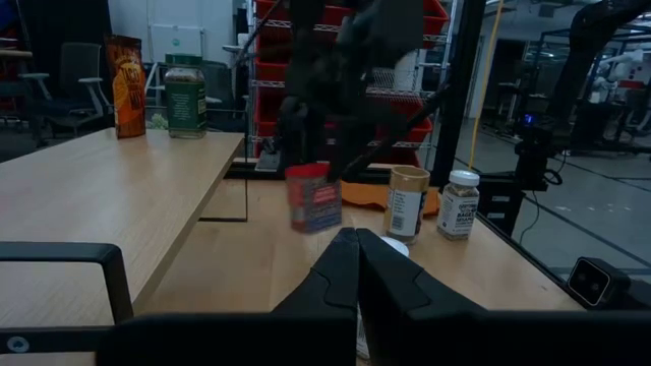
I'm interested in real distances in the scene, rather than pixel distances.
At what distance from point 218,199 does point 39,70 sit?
3992mm

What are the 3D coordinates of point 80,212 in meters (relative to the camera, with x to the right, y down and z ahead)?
(-0.167, 0.018, 0.221)

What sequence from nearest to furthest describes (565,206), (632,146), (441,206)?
1. (441,206)
2. (565,206)
3. (632,146)

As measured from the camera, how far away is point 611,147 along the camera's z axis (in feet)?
14.312

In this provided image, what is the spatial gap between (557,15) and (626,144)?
2020 millimetres

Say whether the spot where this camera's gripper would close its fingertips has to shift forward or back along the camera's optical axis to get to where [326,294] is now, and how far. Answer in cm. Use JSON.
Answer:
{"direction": "back", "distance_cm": 4.7}

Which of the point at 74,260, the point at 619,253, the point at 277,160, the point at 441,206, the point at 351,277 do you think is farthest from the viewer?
the point at 619,253

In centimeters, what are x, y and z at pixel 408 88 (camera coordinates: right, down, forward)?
(57.9, -70.2, 236.4)

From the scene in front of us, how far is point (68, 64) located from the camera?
126.07 inches

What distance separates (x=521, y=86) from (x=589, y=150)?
49.79 inches

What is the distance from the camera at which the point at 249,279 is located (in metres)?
0.407

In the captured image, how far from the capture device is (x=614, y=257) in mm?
2366

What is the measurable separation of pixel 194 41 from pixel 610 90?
5283mm

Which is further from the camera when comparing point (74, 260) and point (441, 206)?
point (441, 206)

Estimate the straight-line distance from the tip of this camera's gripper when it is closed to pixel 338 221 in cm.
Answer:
34.0

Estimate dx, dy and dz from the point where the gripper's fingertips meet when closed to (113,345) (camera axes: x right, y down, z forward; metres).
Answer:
(-0.034, -0.002, -0.074)

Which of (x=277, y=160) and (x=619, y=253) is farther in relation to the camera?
(x=619, y=253)

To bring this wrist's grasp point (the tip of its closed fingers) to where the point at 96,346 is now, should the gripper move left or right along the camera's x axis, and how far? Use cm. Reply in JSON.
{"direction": "left", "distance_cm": 10.5}

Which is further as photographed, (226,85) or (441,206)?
(226,85)

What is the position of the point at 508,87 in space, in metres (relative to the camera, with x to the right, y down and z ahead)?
(2.627, -1.437, 4.765)

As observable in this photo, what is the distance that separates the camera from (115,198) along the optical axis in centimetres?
24.7

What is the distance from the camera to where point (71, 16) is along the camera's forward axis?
130.43 inches

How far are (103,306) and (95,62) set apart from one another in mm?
4009

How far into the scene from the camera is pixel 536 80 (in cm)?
469.5

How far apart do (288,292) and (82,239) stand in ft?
0.789

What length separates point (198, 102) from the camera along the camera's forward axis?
17.12 inches

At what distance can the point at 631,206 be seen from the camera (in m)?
3.368
